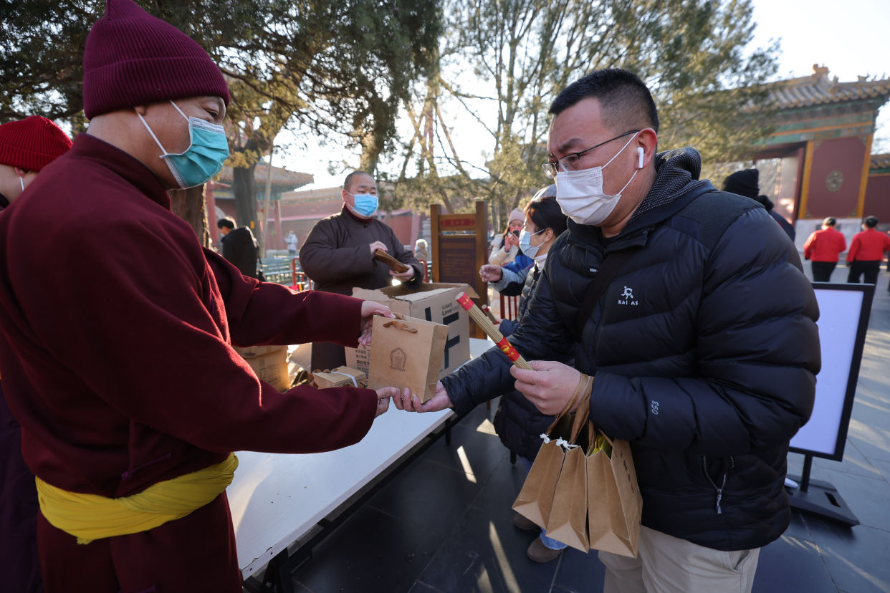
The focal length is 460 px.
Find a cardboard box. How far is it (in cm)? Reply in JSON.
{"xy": [427, 310], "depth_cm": 140.9}
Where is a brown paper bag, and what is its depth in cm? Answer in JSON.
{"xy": [573, 483], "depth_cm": 73.9}
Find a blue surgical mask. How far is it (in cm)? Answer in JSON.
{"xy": [197, 152], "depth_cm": 70.6}
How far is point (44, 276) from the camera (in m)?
0.525
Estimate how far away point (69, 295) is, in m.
0.528
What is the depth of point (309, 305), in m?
0.956
